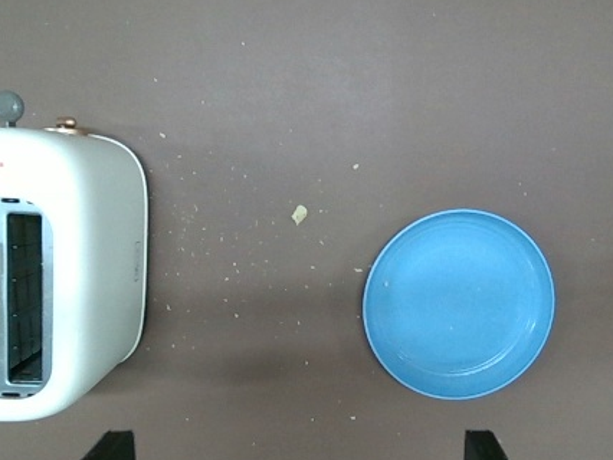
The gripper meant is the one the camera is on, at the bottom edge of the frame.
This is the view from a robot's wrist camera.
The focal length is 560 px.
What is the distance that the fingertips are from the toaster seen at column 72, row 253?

310 mm

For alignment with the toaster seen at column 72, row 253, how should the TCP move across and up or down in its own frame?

185 mm to the left and 25 mm up

